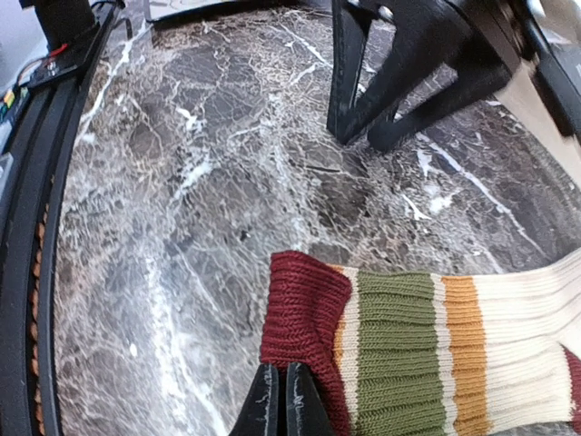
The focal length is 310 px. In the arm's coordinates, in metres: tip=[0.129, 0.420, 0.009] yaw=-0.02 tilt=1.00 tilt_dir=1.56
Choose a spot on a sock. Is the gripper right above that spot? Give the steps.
Sock: at (310, 294)
Spot straight below the gripper: (283, 376)
Gap right in the image ≈ 0.009 m
Gap up in the image ≈ 0.027 m
Image right, in the arm's axes = (cos(yaw), sin(yaw)) = (cos(-0.02), sin(-0.02)) = (1.000, -0.020)
Image up, in the arm's axes = (-sin(yaw), cos(yaw)) = (0.020, 1.000)
Move = gap right · image right + gap up · image up = 0.009 · (1.000, -0.020) + 0.027 · (0.020, 1.000) = (0.010, 0.027) m
New position = tip + move = (0.129, 0.420) + (0.010, 0.027) = (0.139, 0.447) m
Distance to move = √(0.010² + 0.027²) = 0.029 m
Lined up (within 0.02 m)? 0.029 ≥ 0.02, so no
